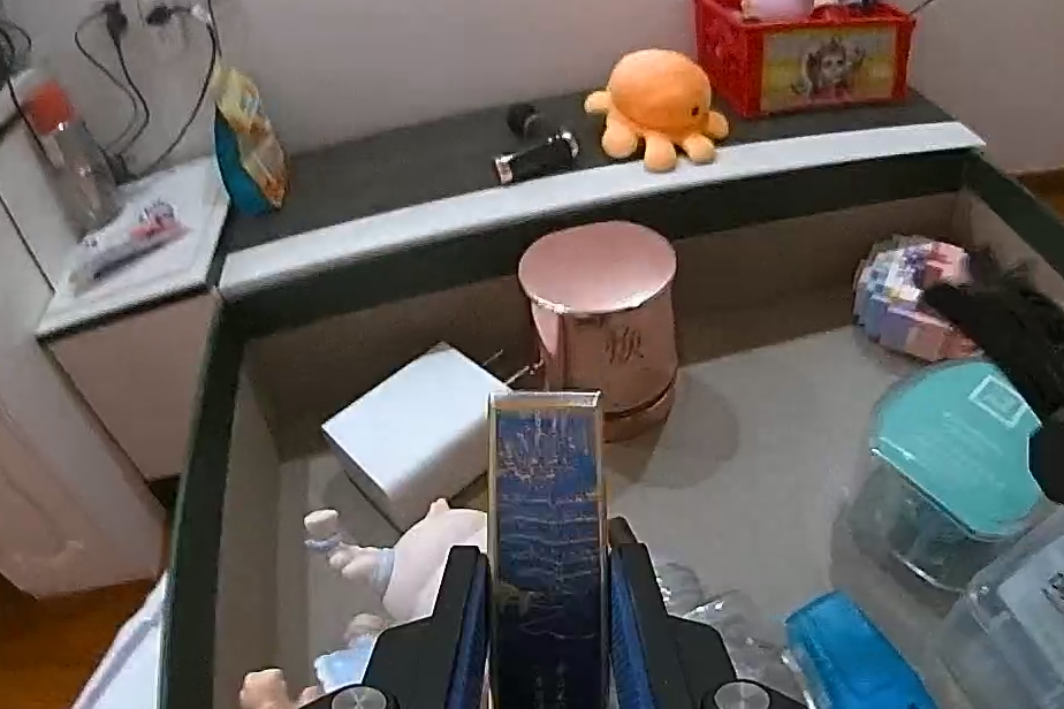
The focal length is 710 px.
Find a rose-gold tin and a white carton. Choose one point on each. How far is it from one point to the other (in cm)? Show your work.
Rose-gold tin: pixel (603, 330), depth: about 19.0 cm
White carton: pixel (413, 434), depth: about 20.0 cm
Difference across the image: about 6.0 cm
Depth difference = 20.0 - 19.0 = 1.0 cm
Distance = sqrt(difference across the image^2 + depth difference^2) = sqrt(6.0^2 + 1.0^2) = 6.1 cm
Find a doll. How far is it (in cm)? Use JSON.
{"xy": [385, 561], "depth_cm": 15.5}
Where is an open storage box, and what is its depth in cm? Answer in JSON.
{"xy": [207, 435], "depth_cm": 17.5}
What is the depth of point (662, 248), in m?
0.199
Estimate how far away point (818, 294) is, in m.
0.243
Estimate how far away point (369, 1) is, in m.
0.978
